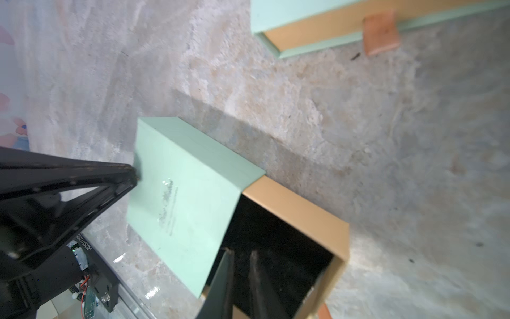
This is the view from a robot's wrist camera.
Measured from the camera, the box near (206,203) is 11 cm away.
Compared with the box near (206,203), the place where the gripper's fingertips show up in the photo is lower.
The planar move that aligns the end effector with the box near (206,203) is 2 cm to the left and 2 cm up.
